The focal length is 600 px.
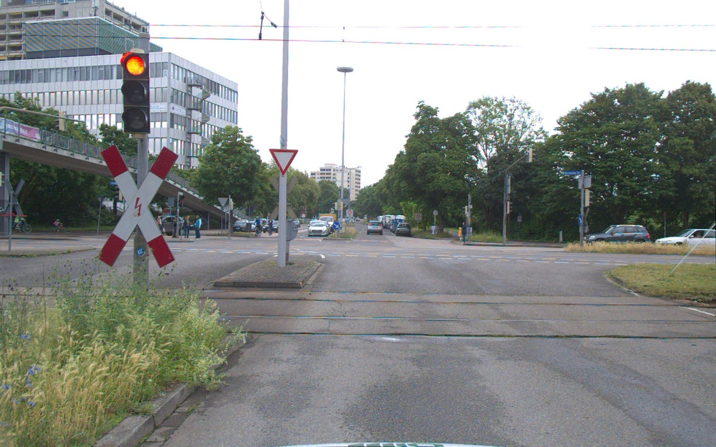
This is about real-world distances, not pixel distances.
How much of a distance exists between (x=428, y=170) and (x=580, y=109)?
54.6 feet

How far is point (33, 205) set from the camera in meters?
59.6

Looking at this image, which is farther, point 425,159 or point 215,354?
point 425,159

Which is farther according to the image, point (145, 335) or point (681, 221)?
point (681, 221)

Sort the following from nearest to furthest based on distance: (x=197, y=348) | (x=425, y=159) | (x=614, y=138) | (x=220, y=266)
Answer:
1. (x=197, y=348)
2. (x=220, y=266)
3. (x=614, y=138)
4. (x=425, y=159)

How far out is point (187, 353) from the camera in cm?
570

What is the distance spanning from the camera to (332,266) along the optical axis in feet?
59.7

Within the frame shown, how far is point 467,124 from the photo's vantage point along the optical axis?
219 feet

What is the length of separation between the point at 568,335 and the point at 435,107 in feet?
204

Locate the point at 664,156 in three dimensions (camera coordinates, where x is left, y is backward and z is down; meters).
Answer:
(-25.80, -51.70, -5.21)

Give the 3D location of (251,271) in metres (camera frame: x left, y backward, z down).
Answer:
(2.90, -15.63, 1.29)

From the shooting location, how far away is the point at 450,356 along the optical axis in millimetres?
6803

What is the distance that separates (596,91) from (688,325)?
5107 centimetres

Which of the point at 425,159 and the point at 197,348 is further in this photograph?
the point at 425,159

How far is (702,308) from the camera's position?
1122 centimetres

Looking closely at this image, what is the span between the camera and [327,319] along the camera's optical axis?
9407 millimetres

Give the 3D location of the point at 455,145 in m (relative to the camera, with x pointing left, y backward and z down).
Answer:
(-10.02, -65.92, -7.72)

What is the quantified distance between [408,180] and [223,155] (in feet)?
86.2

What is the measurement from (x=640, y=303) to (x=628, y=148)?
146 ft

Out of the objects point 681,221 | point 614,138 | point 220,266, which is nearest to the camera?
point 220,266

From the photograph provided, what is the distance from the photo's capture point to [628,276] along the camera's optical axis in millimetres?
16018

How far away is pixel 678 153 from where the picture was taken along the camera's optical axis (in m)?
51.1

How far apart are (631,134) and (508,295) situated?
48.9 meters
